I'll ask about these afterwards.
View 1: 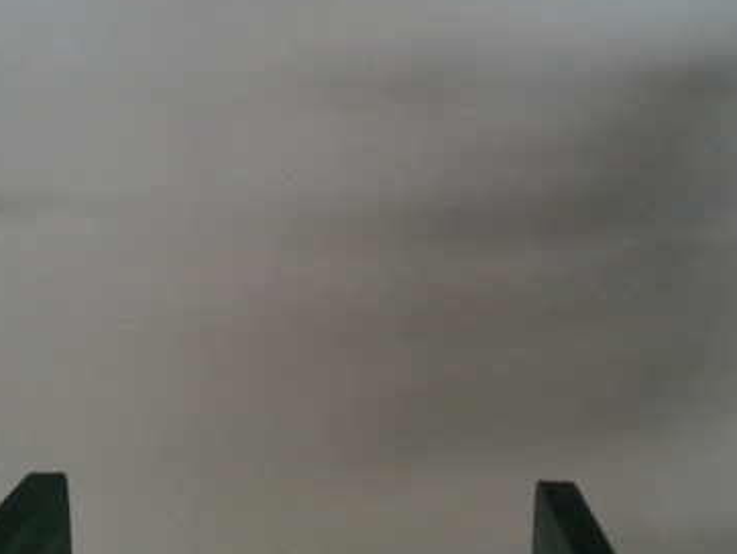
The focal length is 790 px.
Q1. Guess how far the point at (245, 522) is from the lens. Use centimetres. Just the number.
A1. 66.4

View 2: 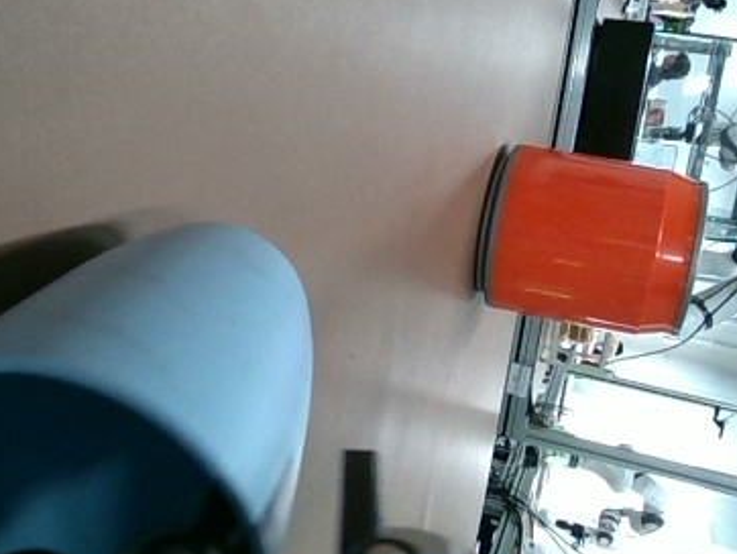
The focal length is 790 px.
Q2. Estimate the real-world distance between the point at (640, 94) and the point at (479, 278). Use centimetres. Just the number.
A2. 112.3

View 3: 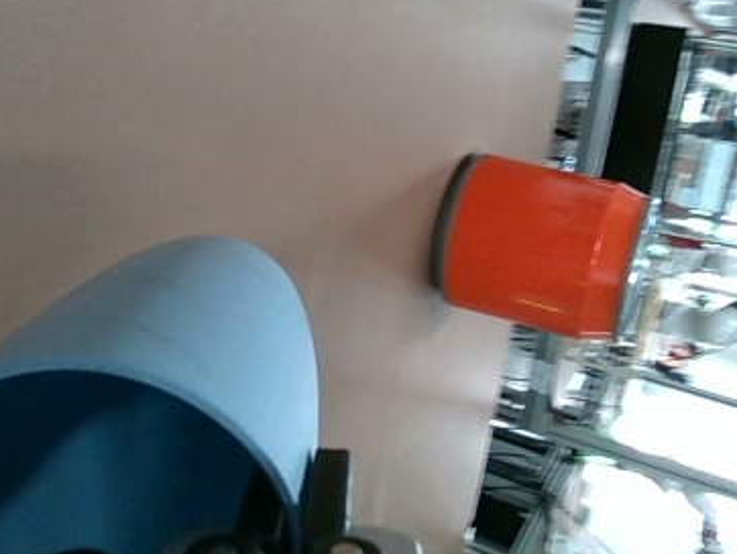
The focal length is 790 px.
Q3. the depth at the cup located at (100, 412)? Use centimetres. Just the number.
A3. 21.0

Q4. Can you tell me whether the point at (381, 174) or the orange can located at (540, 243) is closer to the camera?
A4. point at (381, 174)

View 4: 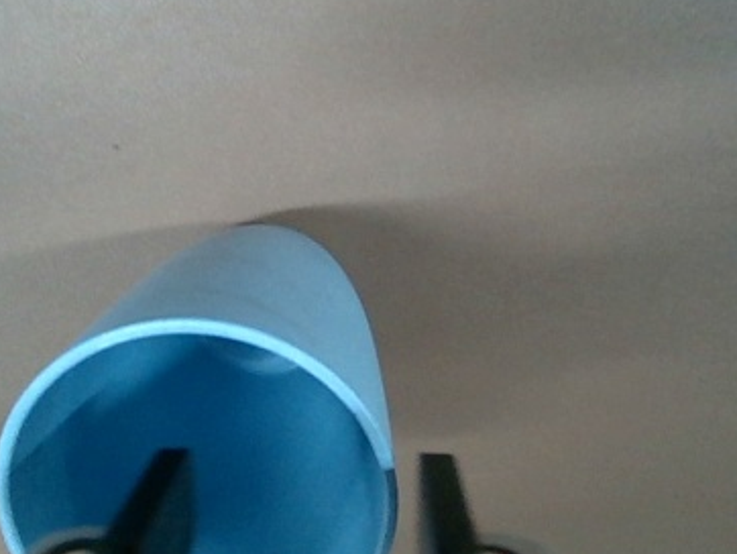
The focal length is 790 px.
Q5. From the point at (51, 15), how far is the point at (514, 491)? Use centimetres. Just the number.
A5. 21.3

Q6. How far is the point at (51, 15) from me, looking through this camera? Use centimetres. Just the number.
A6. 22.3

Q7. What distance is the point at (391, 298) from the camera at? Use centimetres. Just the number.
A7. 25.3

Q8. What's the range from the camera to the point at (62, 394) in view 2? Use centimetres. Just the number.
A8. 18.8

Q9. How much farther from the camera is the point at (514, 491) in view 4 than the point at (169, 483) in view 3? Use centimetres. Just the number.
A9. 6.5

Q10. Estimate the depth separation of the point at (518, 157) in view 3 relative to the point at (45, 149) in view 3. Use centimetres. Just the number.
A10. 77.5

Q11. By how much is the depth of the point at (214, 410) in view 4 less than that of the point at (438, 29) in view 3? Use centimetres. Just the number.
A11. 48.8

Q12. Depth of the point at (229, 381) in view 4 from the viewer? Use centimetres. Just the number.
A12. 25.1

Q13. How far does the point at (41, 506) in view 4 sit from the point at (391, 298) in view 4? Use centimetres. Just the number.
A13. 12.3

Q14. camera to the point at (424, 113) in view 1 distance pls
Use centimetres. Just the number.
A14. 58.0

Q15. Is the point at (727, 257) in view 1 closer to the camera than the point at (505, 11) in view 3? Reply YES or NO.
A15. YES

